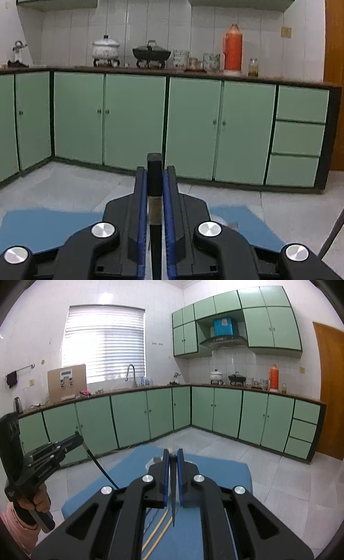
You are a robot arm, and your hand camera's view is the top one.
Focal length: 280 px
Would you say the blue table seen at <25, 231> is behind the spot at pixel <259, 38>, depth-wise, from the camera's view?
no
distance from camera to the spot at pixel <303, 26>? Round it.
The spot at pixel <303, 26> is at a depth of 204cm.
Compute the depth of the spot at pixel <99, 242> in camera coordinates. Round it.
Measured from the camera, the spot at pixel <99, 242> is 8cm away.
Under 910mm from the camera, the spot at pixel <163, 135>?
no
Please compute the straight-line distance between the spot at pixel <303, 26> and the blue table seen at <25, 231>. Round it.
The straight-line distance between the spot at pixel <303, 26> and the blue table seen at <25, 231> is 236cm.
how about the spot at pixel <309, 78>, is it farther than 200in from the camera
no
